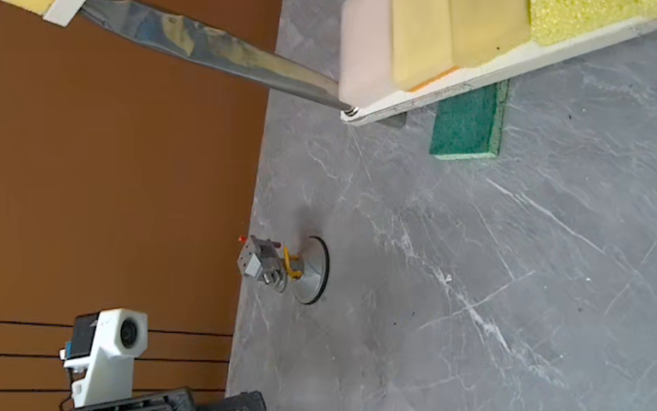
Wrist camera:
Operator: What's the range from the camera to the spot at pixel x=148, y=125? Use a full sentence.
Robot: The spot at pixel x=148, y=125 sits 84.6 centimeters from the camera.
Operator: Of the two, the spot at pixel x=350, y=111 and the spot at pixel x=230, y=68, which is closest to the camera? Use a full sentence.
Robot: Comparing how far the spot at pixel x=350, y=111 and the spot at pixel x=230, y=68 are from the camera, the nearer is the spot at pixel x=230, y=68.
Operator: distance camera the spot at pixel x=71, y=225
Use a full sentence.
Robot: The scene depth at the spot at pixel x=71, y=225 is 78.6 centimeters.
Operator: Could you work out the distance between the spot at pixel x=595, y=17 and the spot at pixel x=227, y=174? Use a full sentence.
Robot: The distance of the spot at pixel x=595, y=17 from the spot at pixel x=227, y=174 is about 65.8 centimeters.
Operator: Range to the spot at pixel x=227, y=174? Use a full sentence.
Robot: The photo places the spot at pixel x=227, y=174 at a depth of 91.6 centimeters.
